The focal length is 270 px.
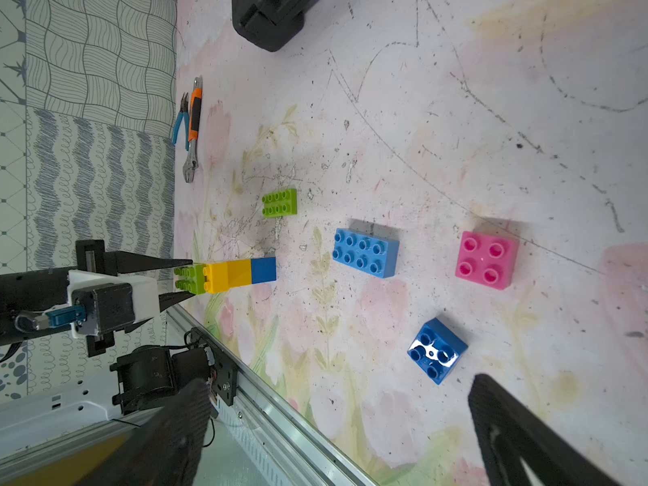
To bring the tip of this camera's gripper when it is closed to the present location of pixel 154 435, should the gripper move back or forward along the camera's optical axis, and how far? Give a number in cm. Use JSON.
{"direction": "back", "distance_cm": 2.4}

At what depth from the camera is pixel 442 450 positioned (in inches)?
8.84

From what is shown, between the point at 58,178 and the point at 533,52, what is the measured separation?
817mm

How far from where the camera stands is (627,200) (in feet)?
0.471

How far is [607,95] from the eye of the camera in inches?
5.81

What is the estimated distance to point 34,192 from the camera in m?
0.575

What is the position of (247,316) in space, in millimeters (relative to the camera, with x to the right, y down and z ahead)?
(-125, 112, 456)

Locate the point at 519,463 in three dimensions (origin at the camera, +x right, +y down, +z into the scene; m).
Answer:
(0.056, 0.059, 0.077)

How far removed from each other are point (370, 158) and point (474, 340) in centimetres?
17.7

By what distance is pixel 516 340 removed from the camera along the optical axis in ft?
0.606

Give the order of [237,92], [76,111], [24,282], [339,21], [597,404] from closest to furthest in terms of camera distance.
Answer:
1. [597,404]
2. [24,282]
3. [339,21]
4. [237,92]
5. [76,111]

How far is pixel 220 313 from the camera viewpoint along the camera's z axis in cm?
53.0

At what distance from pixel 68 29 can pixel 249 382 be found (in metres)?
0.756

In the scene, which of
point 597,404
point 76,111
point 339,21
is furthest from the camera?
point 76,111

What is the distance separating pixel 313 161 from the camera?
33.1 centimetres

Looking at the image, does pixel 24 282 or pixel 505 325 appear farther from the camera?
pixel 24 282

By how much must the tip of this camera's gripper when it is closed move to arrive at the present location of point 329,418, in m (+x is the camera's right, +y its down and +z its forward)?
(0.002, 0.143, 0.225)

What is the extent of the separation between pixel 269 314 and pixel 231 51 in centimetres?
42.3

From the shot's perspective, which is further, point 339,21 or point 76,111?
point 76,111

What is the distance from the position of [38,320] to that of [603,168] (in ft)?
1.384

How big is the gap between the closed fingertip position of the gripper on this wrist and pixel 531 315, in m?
0.158

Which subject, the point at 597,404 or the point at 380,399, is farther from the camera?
the point at 380,399

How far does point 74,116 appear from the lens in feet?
1.970

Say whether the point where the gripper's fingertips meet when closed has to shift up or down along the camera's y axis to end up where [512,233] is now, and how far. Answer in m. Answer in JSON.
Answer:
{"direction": "up", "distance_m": 0.055}

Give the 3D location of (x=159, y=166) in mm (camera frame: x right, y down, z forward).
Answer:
(-425, -185, 723)

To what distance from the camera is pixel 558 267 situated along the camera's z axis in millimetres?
167
